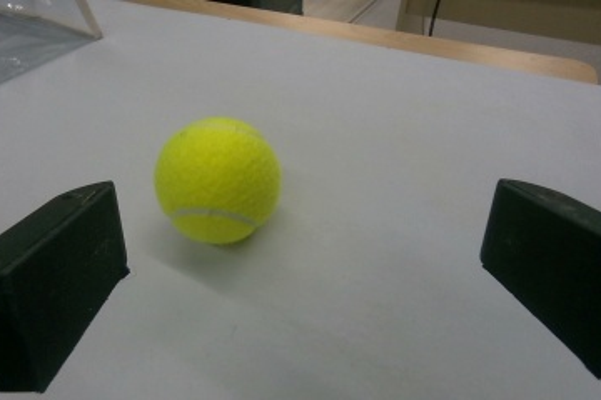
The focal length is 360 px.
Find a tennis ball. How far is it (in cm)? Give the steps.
Position in the image: (216, 170)
Edge pixels: (180, 130), (254, 229)
Span in pixels = √((254 − 180)² + (229 − 130)²) = 124 px
True span ≈ 6.1 cm
Distance from the camera = focal length × true span ÷ span in pixels = 360 × 6.1 ÷ 124 = 17.7 cm
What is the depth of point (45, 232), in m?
0.07
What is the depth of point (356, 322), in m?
0.17
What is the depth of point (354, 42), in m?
0.40
